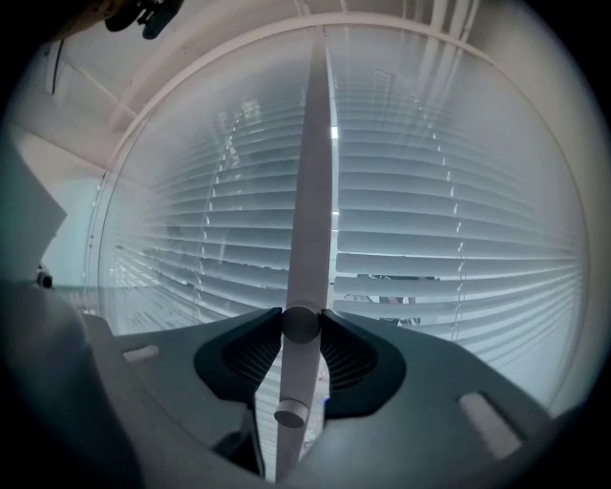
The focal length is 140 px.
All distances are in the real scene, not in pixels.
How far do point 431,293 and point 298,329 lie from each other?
13.2 cm

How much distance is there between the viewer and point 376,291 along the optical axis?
125 millimetres

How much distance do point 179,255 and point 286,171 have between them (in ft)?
0.762

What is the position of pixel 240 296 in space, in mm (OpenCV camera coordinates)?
(-80, 70, 164)

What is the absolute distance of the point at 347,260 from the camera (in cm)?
13.3

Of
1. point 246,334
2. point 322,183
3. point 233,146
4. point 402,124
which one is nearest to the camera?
point 246,334

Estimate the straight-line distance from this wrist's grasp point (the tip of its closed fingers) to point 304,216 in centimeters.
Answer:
7.2

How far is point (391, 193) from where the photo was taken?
0.440 feet

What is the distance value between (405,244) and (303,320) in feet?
0.382

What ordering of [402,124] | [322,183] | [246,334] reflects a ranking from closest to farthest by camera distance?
[246,334] → [322,183] → [402,124]

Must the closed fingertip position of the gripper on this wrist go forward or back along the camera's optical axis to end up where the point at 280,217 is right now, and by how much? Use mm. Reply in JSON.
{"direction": "forward", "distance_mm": 57}

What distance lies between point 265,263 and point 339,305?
9.1 centimetres

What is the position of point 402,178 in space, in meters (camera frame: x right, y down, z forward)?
(0.108, -0.069, 0.135)

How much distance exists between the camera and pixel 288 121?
187 mm

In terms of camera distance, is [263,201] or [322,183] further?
[263,201]

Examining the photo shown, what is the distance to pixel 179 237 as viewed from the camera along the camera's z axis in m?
0.214

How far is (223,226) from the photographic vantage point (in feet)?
0.615

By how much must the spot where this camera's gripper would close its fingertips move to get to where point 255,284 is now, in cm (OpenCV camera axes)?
(-5.1, -0.2, 5.4)

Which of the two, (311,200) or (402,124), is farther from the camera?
(402,124)

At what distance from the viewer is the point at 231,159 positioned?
20.7cm

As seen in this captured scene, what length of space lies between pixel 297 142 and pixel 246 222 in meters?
0.127

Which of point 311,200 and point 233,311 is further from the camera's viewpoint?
point 233,311

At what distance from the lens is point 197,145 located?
241 millimetres

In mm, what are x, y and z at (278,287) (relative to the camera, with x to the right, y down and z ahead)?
(-29, 50, 151)

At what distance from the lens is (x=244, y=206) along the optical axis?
182 millimetres

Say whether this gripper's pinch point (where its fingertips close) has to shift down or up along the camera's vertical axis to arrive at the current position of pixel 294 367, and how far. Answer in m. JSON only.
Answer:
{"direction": "down", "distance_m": 0.059}

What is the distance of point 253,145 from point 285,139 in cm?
5.7
